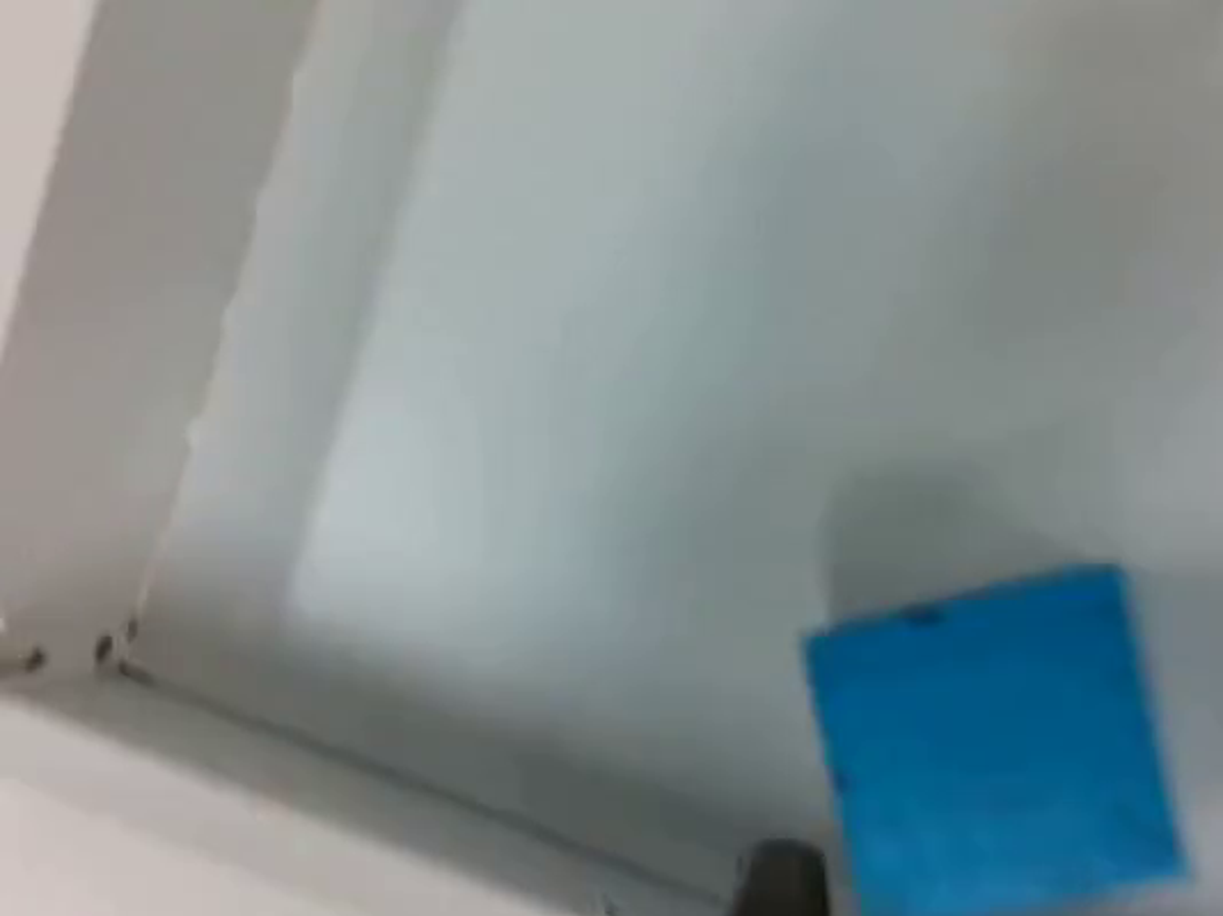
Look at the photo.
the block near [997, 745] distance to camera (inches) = 8.4
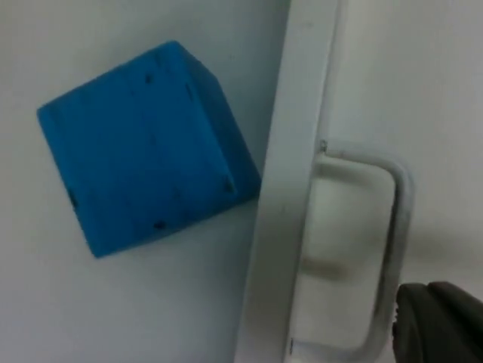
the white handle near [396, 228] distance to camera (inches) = 6.6
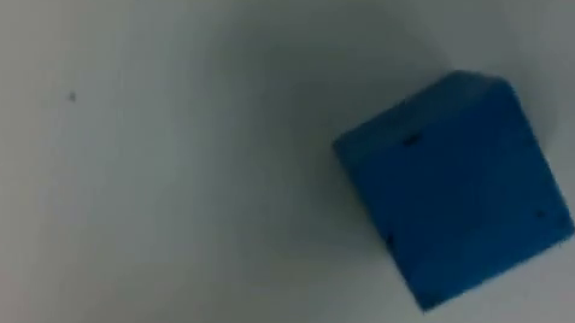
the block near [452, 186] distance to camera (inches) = 7.9
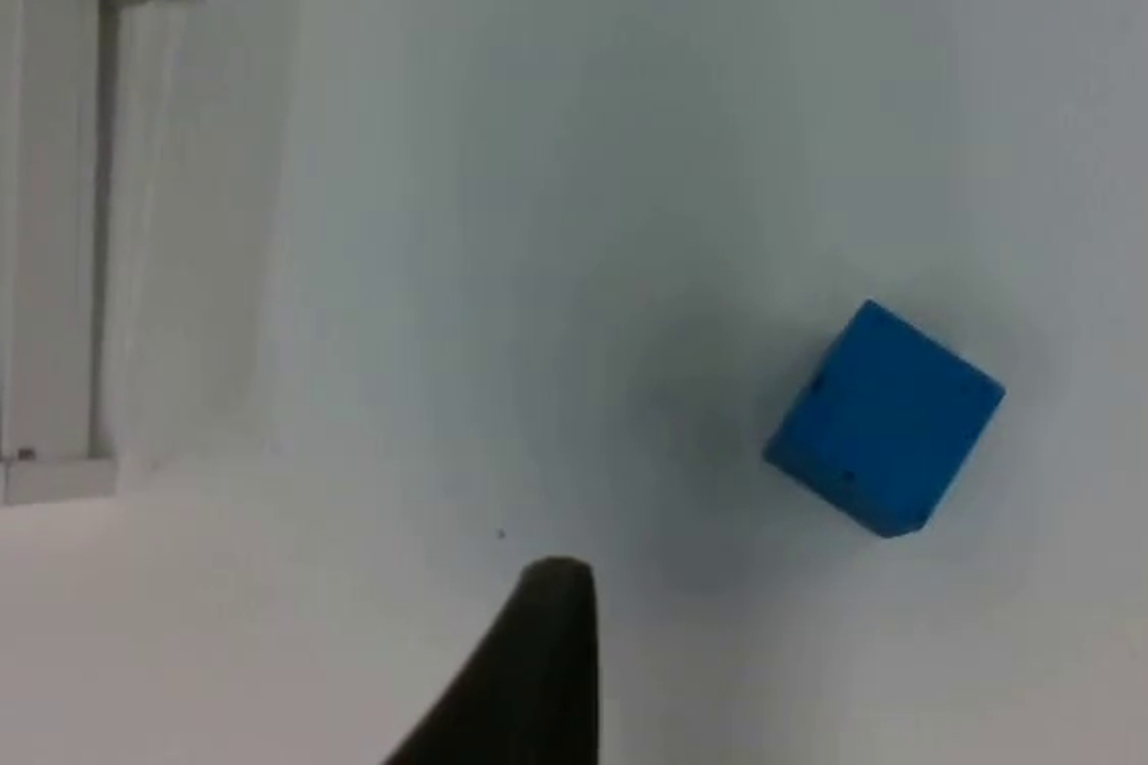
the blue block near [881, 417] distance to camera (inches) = 14.0
